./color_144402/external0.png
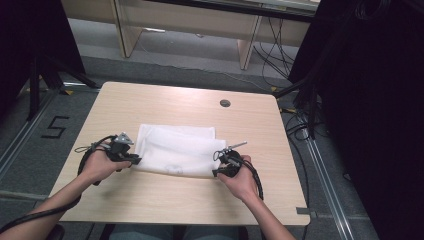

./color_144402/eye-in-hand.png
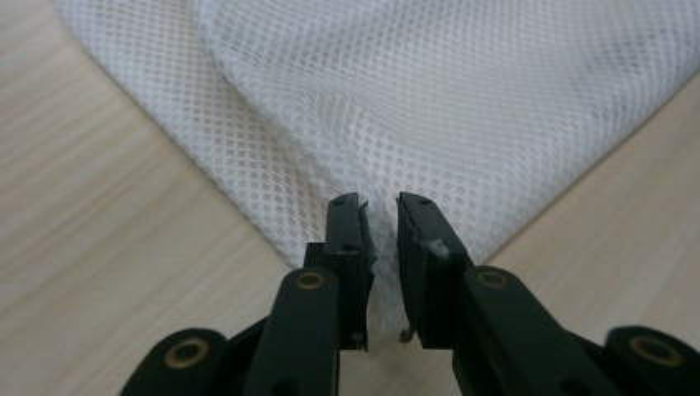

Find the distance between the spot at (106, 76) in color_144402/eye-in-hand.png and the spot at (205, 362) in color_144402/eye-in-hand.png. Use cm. 15.5
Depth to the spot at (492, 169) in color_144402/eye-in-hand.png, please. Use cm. 12.7
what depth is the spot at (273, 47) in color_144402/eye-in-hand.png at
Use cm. 15.4
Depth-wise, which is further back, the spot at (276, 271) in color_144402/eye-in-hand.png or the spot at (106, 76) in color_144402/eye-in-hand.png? spot at (106, 76) in color_144402/eye-in-hand.png
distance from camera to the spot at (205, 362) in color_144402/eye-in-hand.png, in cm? 5.3
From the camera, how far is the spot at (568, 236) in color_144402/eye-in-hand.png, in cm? 14.9
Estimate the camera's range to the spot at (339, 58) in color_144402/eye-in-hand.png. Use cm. 16.1
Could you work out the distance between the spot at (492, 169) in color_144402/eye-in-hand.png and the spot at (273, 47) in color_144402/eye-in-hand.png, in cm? 10.4
